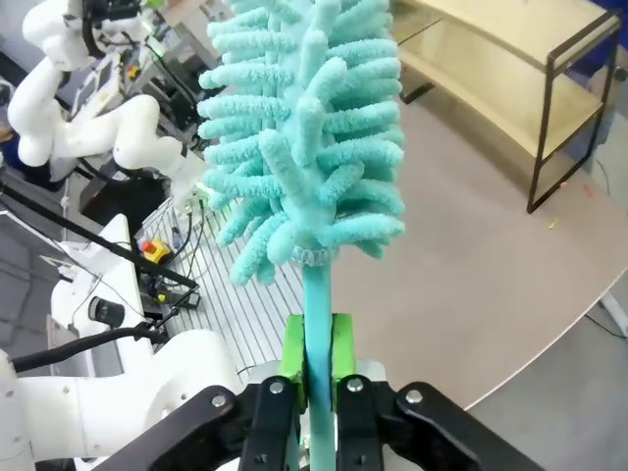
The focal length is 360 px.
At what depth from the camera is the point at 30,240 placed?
324.8 centimetres

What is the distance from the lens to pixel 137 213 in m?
2.367

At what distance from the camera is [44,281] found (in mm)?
3048

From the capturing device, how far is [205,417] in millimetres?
86

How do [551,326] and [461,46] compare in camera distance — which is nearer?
[551,326]

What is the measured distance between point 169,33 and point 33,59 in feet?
14.423

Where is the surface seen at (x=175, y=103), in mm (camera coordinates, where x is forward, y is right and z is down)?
(2618, -1142, -1147)

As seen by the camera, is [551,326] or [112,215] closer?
[551,326]

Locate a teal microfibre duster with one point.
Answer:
[305,137]

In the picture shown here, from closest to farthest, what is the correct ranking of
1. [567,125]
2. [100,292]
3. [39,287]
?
[567,125]
[100,292]
[39,287]

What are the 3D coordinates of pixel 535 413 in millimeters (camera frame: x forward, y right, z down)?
(1074, 861, 664)

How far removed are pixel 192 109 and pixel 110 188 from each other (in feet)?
2.841

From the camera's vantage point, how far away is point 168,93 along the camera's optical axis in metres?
2.684

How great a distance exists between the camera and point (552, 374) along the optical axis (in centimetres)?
110.3

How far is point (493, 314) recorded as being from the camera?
0.547m

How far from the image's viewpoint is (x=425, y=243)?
25.60 inches

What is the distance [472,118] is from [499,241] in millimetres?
300

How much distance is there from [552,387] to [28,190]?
510.4cm
